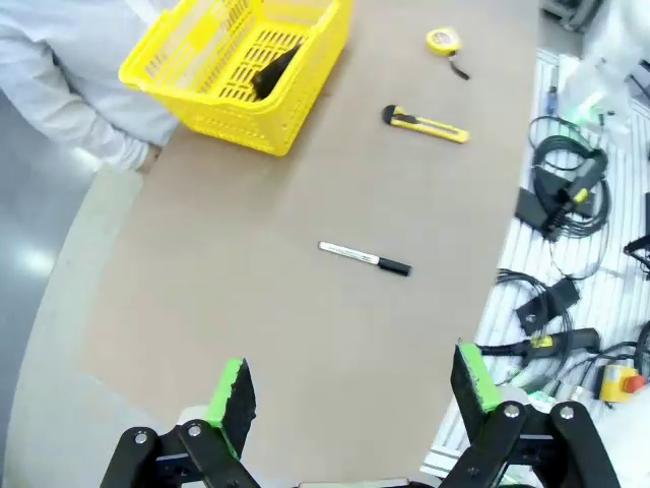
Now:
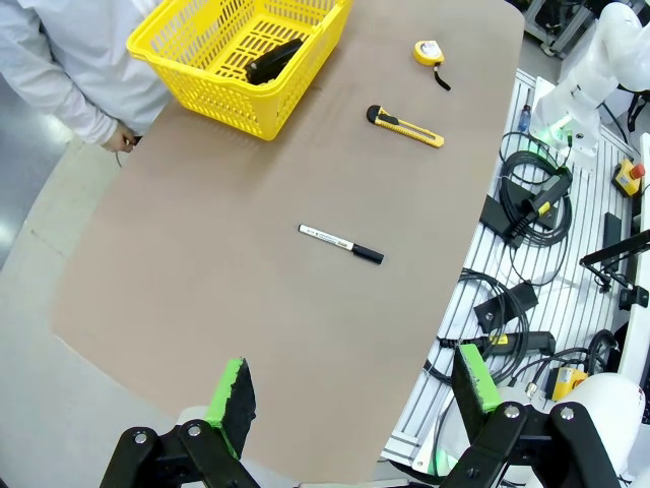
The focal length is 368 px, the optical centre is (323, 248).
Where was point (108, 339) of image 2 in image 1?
[136, 370]
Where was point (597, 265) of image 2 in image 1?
[641, 252]
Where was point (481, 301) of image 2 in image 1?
[523, 302]
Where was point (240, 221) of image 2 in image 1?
[259, 242]
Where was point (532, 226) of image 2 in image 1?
[571, 216]
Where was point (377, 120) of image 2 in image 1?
[394, 121]
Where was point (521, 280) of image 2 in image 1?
[562, 275]
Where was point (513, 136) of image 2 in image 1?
[542, 121]
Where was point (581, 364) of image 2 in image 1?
[630, 359]
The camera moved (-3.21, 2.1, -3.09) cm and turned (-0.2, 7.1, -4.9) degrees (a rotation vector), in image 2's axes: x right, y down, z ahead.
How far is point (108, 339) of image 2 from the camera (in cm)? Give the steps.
Same point in image 1: (136, 370)
Lens distortion: too large to triangulate
Depth: about 50.4 cm
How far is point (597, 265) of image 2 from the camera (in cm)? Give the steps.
Same point in image 1: (641, 252)
Lens distortion: too large to triangulate
Depth: about 73.3 cm
